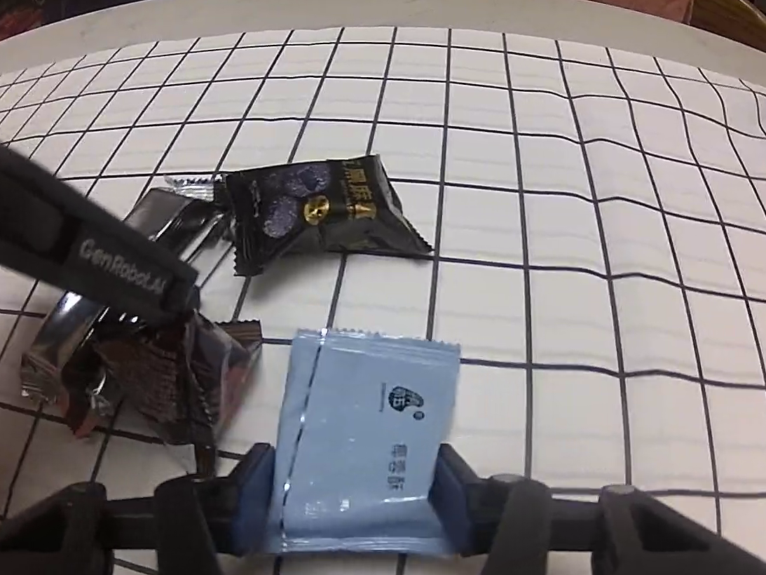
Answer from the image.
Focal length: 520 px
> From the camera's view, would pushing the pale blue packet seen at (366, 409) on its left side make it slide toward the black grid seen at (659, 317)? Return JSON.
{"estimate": "yes"}
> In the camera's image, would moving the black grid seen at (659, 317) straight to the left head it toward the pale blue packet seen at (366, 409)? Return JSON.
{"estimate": "yes"}
